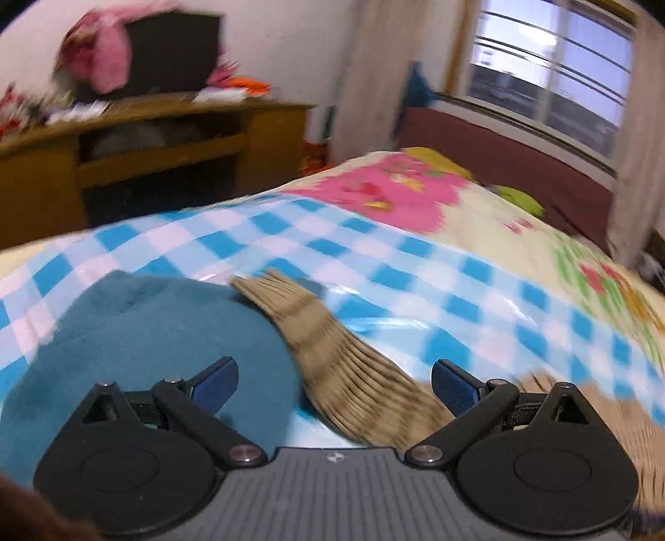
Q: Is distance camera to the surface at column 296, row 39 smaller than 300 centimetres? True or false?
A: true
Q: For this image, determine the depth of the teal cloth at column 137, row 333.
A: That's 20.3 centimetres.
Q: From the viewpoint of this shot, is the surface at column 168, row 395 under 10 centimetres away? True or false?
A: true
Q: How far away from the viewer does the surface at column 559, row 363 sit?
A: Approximately 33.5 centimetres.
